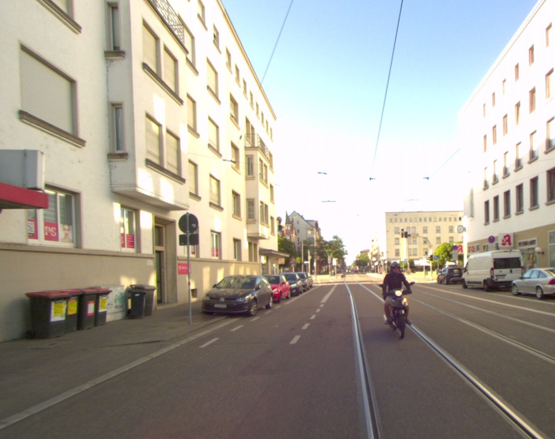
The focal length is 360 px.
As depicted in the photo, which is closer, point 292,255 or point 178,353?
point 178,353

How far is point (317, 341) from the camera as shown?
27.1 ft

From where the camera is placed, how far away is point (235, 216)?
25.4 metres

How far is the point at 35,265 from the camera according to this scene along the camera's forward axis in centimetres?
1005

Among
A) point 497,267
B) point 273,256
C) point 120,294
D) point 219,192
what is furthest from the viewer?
point 273,256

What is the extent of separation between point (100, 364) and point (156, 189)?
789 centimetres

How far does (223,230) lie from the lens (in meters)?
23.2

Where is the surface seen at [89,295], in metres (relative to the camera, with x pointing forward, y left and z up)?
(10.48, 4.74, -2.07)

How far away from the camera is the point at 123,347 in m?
8.61

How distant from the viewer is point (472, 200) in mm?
33646

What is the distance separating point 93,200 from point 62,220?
1.01 metres

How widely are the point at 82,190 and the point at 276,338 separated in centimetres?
713

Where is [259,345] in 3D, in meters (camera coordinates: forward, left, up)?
(8.24, 0.36, -2.87)

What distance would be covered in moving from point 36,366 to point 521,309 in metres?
14.1

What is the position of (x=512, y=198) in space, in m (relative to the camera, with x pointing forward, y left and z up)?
(25.14, -17.75, 1.79)

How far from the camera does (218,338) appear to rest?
941 centimetres

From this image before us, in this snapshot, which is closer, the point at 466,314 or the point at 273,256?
the point at 466,314

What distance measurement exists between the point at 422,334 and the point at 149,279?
34.5 ft

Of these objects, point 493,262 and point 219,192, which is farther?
point 219,192

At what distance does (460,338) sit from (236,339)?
544 centimetres

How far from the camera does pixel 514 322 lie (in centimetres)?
912

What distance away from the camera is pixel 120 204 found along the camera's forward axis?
1361 centimetres

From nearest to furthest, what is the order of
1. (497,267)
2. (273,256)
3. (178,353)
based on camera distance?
1. (178,353)
2. (497,267)
3. (273,256)
